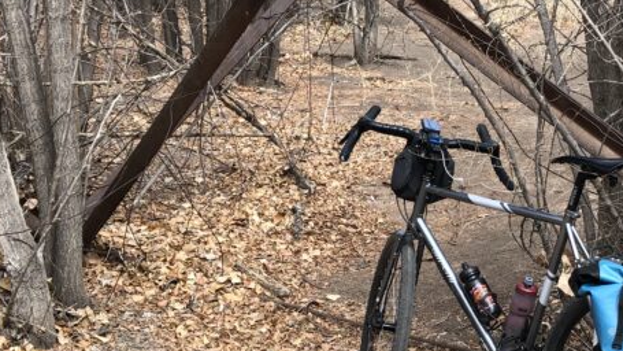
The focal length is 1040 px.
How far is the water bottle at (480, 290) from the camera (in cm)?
448.4
